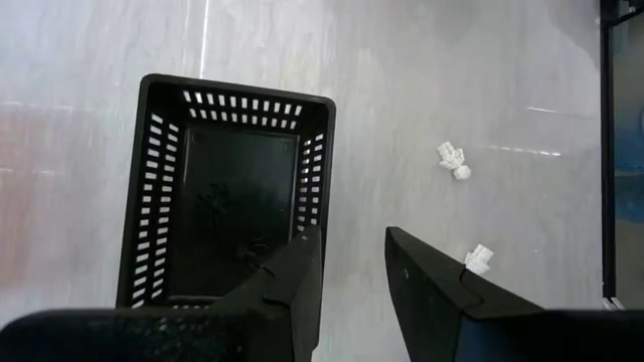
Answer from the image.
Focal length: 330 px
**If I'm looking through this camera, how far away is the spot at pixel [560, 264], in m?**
0.298 metres or so.

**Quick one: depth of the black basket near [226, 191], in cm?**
I'd say 23.5 centimetres.

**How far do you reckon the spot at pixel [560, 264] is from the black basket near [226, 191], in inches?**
They're about 12.0 inches apart.

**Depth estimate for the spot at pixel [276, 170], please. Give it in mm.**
Roughly 243 millimetres from the viewpoint.

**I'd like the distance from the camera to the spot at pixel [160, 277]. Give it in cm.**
Roughly 21.2 centimetres from the viewpoint.

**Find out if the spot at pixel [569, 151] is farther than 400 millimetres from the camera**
No

